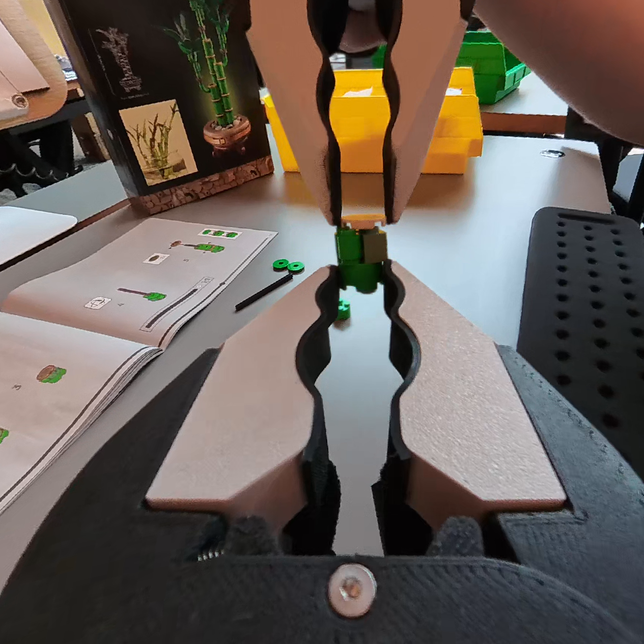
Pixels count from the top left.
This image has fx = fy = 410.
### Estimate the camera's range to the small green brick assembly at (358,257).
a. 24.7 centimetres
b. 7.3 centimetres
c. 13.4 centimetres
c.

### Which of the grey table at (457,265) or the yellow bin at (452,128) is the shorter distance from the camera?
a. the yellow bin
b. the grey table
b.

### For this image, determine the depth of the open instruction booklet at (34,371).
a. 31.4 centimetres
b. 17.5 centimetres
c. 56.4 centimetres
a.

